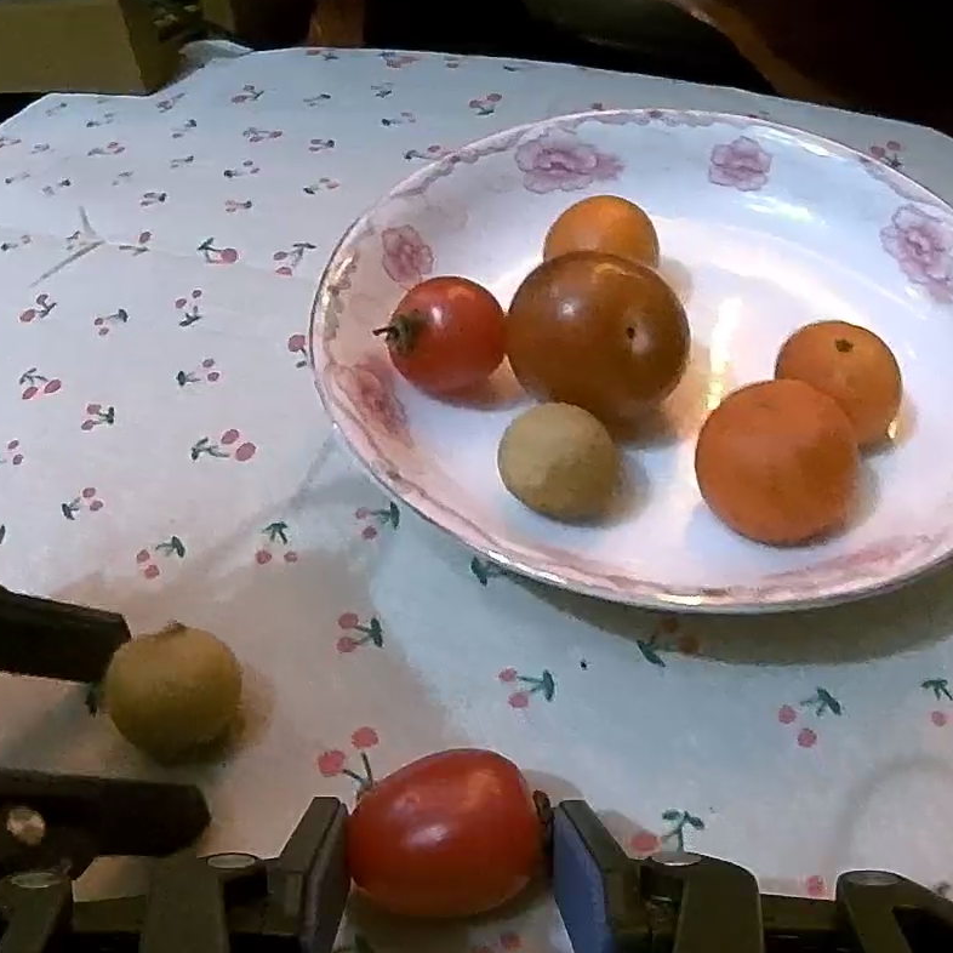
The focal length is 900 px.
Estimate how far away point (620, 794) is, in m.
0.17
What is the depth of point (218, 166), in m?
0.32
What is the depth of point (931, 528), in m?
0.16
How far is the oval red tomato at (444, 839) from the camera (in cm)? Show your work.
Physical size ≈ 2.6 cm
Endpoints: (425, 756), (463, 919)
Size in the image = sqrt((463 - 425)^2 + (919 - 756)^2) = 167 px
Distance from the camera = focal length * physical size / size in the image = 900 * 2.6 / 167 = 14.0 cm
